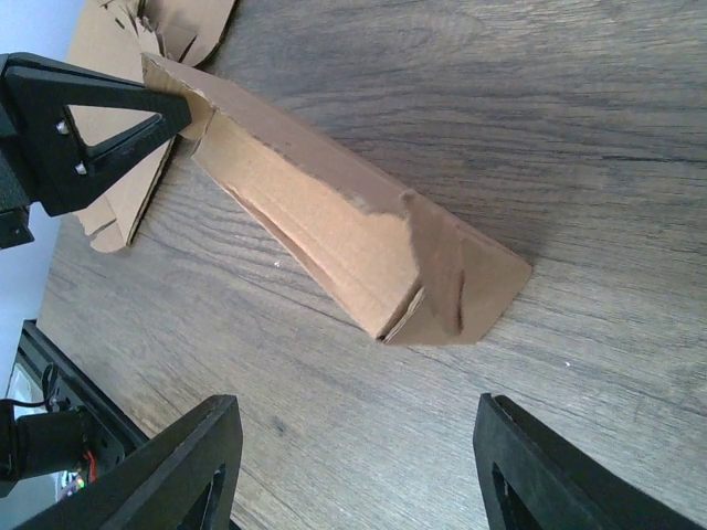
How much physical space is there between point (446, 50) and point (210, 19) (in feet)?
0.962

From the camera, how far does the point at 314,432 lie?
29.4 centimetres

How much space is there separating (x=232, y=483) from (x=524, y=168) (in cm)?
20.7

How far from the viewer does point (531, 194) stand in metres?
0.226

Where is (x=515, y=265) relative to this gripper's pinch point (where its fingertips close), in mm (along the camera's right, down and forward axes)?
(76, -34, 109)

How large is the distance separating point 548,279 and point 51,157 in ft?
0.816

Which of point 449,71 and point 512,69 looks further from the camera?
point 449,71

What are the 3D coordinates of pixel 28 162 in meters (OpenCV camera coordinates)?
(-0.150, -0.047, 0.198)

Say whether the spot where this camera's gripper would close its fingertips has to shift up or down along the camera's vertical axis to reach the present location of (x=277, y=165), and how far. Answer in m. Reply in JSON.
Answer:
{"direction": "up", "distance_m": 0.081}

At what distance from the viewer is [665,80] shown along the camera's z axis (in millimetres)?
196

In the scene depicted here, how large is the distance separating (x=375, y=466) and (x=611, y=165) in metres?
0.211

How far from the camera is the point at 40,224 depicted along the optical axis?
0.666 metres

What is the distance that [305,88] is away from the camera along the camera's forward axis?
13.64 inches

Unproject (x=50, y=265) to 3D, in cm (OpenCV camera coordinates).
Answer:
(-49.0, 0.1, 69.4)

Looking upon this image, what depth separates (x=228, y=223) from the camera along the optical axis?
0.386 meters

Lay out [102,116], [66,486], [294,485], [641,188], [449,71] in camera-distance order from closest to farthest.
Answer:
[641,188]
[449,71]
[294,485]
[66,486]
[102,116]

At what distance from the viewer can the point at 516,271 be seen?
20.6cm

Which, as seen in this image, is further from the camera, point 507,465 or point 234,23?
point 234,23

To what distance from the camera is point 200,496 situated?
0.259 ft

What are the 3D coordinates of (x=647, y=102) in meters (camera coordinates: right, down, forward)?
(0.139, -0.076, 0.199)

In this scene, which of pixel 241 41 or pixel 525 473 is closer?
pixel 525 473

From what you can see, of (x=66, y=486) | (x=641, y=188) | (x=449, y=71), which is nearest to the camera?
(x=641, y=188)

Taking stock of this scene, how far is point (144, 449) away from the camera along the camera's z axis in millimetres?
68

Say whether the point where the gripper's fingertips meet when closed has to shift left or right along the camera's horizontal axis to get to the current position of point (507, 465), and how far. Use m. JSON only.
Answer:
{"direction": "right", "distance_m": 0.028}

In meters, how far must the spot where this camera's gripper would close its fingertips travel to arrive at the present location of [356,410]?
0.190

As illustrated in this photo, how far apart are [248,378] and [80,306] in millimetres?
347

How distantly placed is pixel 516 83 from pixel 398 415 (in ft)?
0.667
